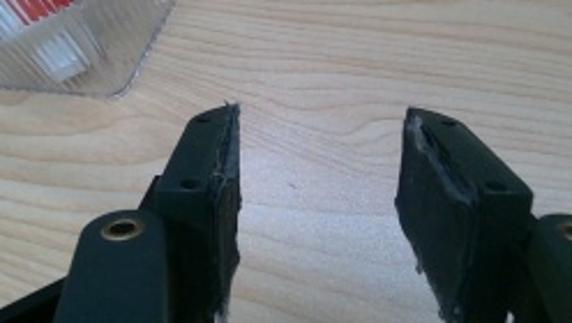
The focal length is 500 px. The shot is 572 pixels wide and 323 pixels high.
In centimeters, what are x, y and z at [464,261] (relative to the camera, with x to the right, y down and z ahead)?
(2.7, 1.5, 7.7)

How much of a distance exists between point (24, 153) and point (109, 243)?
16.8cm

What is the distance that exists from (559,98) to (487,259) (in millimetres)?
127

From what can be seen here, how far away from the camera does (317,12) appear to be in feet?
0.730

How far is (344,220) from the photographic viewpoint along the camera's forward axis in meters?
0.168

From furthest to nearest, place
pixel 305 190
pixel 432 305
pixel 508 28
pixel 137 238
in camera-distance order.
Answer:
pixel 508 28
pixel 305 190
pixel 432 305
pixel 137 238

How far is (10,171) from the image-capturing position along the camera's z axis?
0.207 m

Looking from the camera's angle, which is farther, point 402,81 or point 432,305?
point 402,81

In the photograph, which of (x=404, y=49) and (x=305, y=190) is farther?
(x=404, y=49)

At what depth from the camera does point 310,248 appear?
0.543 ft

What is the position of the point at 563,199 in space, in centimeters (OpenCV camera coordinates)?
(8.7, 1.2, 15.9)

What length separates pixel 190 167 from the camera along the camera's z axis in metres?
0.081

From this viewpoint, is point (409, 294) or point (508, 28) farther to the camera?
point (508, 28)

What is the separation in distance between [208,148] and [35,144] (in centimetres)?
15.6

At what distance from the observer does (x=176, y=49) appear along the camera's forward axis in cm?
22.6

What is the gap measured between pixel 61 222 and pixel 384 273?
119mm

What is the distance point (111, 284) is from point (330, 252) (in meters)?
0.109

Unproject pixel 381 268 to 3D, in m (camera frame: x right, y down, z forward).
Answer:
(0.030, 0.033, 0.158)

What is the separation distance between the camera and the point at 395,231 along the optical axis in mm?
163

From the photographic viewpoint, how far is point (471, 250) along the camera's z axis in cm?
7.6

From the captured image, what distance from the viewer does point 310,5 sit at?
8.88 inches

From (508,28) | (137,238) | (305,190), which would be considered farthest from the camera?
(508,28)
